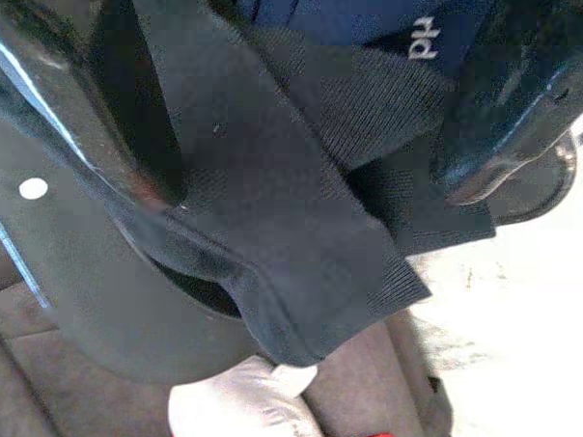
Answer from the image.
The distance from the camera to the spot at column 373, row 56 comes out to 10.5 centimeters.
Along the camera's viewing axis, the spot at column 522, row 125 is 6.9 centimeters out.
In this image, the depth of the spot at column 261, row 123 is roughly 10.9 centimeters.
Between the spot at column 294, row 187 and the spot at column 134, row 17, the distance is 6.0 centimeters.
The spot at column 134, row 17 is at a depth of 6.8 centimeters.
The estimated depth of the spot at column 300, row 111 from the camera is 10.4 centimeters.
